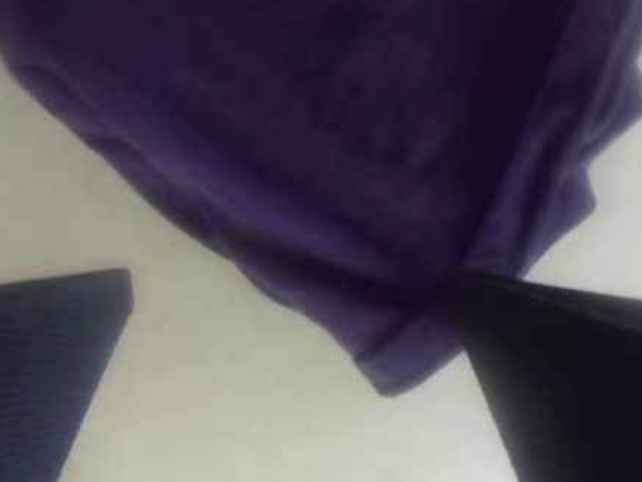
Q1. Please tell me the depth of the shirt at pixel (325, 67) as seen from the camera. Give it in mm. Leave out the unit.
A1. 167

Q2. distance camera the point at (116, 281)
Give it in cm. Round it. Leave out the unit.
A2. 10

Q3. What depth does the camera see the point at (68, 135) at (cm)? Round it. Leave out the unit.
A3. 22

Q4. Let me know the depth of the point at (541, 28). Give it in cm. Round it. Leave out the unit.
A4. 16

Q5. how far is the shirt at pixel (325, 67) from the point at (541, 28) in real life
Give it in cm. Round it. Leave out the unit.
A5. 8

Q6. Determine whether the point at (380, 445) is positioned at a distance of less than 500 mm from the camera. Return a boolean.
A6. true

